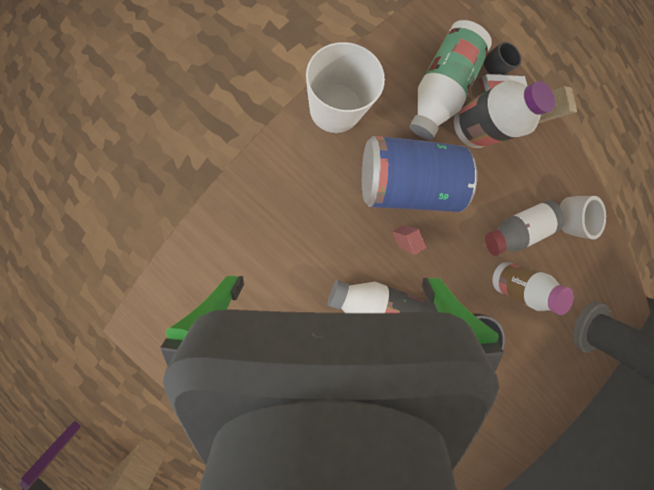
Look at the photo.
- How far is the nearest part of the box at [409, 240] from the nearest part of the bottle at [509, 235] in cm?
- 9.7 centimetres
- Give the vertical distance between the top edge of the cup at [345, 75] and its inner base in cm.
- 9.4 centimetres
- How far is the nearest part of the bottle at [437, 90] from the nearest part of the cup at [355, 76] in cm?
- 5.2 centimetres
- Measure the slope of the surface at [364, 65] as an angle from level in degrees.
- 88 degrees
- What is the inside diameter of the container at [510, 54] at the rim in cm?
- 3.3 centimetres
